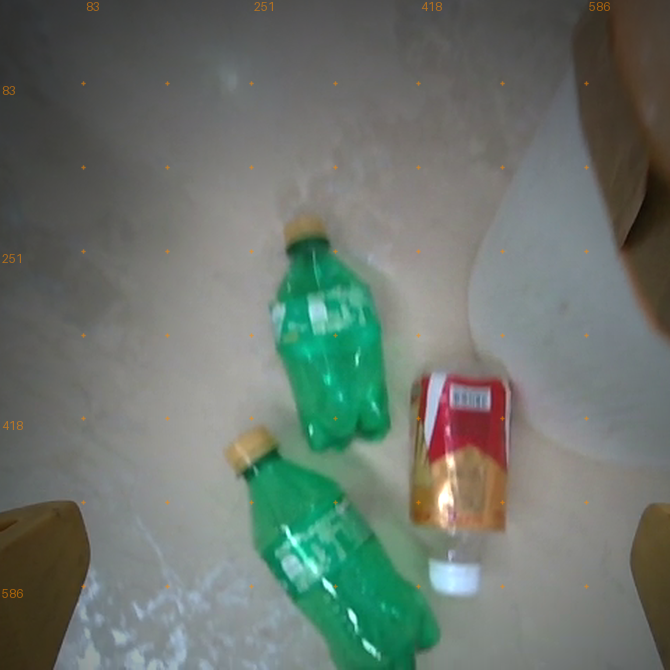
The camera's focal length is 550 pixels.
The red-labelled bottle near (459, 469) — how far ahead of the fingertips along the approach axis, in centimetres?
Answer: approximately 17.7 centimetres
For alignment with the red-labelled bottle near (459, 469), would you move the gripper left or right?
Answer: right
